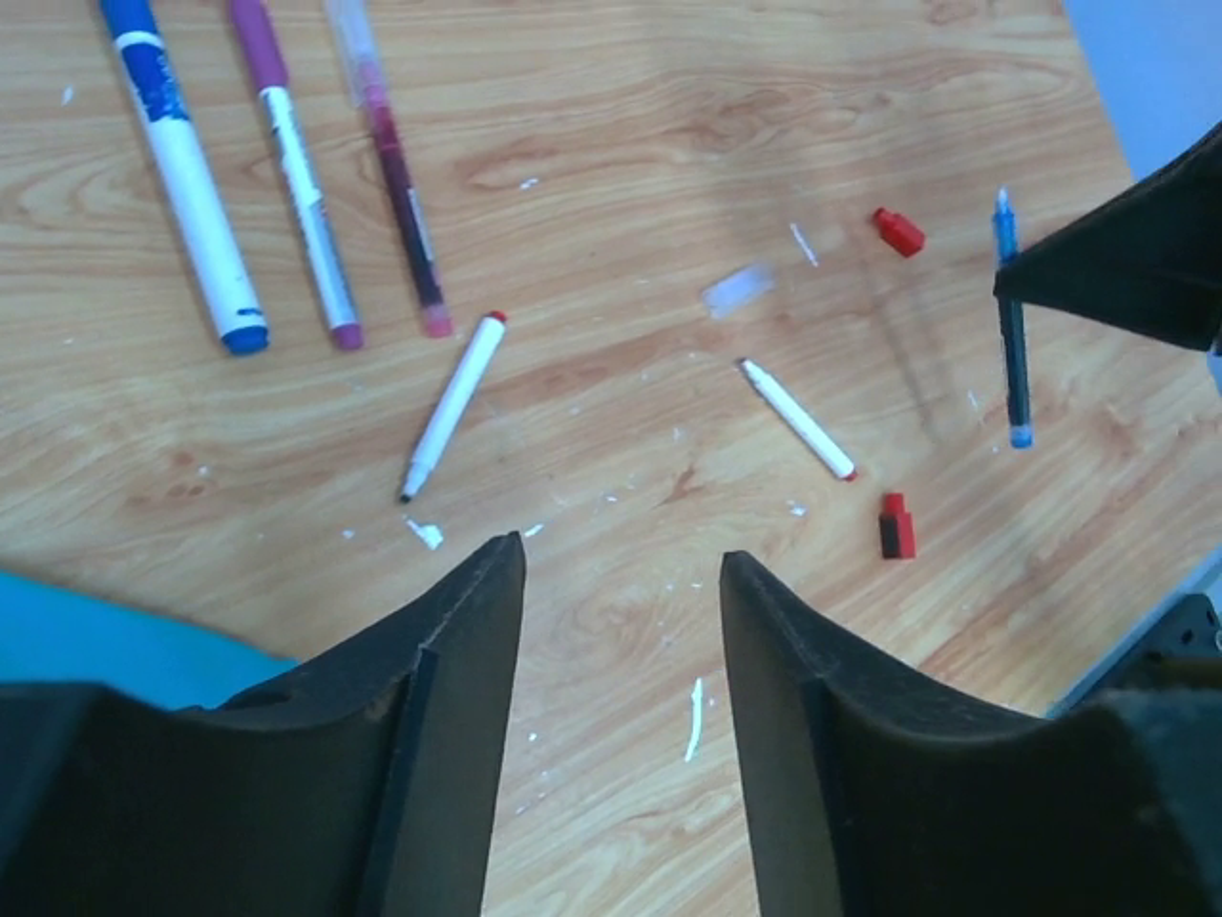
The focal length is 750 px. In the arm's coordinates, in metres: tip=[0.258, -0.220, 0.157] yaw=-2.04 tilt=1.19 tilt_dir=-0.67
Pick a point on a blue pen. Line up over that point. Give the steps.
Blue pen: at (1012, 335)
Where the gripper would land: (441, 603)
Offset right in the image ≈ 0.218 m
Offset up in the image ≈ 0.124 m
Image right, in the arm's axes = (cos(yaw), sin(yaw)) = (cos(-2.04), sin(-2.04)) = (-0.452, -0.892)
Image up, in the arm's axes = (-sin(yaw), cos(yaw)) = (0.892, -0.452)
Move = offset right · image right + offset up · image up = 0.218 · (-0.452, -0.892) + 0.124 · (0.892, -0.452) = (0.012, -0.251) m
New position = tip + move = (0.258, -0.220) + (0.012, -0.251) = (0.270, -0.471) m
Distance to move = √(0.012² + (-0.251)²) = 0.251 m
Lined up before moving (within 0.02 m)? 0.251 ≥ 0.02, so no
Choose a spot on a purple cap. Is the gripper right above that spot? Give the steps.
Purple cap: at (260, 48)
Where the gripper would land: (441, 603)
Offset right in the image ≈ -0.090 m
Offset up in the image ≈ 0.194 m
Image right, in the arm's axes = (cos(yaw), sin(yaw)) = (cos(-2.04), sin(-2.04)) = (-0.452, -0.892)
Image up, in the arm's axes = (-sin(yaw), cos(yaw)) = (0.892, -0.452)
Move = offset right · image right + offset up · image up = -0.090 · (-0.452, -0.892) + 0.194 · (0.892, -0.452) = (0.214, -0.007) m
New position = tip + move = (0.258, -0.220) + (0.214, -0.007) = (0.472, -0.227) m
Distance to move = √(0.214² + (-0.007)²) = 0.214 m
Lined up (within 0.02 m)? 0.214 ≥ 0.02, so no
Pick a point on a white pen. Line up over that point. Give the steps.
White pen: at (770, 390)
Where the gripper would land: (441, 603)
Offset right in the image ≈ 0.148 m
Offset up in the image ≈ 0.111 m
Image right, in the arm's axes = (cos(yaw), sin(yaw)) = (cos(-2.04), sin(-2.04)) = (-0.452, -0.892)
Image up, in the arm's axes = (-sin(yaw), cos(yaw)) = (0.892, -0.452)
Move = offset right · image right + offset up · image up = 0.148 · (-0.452, -0.892) + 0.111 · (0.892, -0.452) = (0.032, -0.182) m
New position = tip + move = (0.258, -0.220) + (0.032, -0.182) = (0.290, -0.402) m
Distance to move = √(0.032² + (-0.182)²) = 0.185 m
Lined up before moving (within 0.02 m)? 0.185 ≥ 0.02, so no
